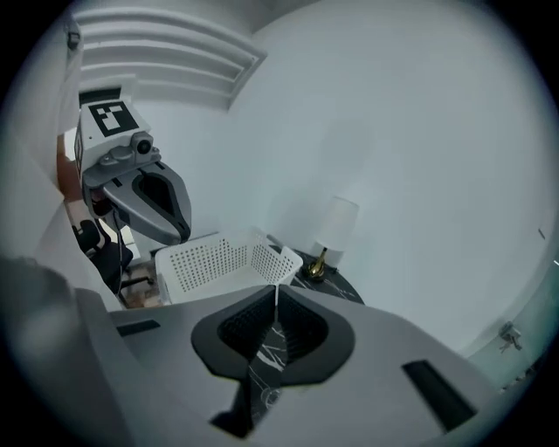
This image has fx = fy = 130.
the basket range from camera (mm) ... 455
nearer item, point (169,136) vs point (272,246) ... point (272,246)
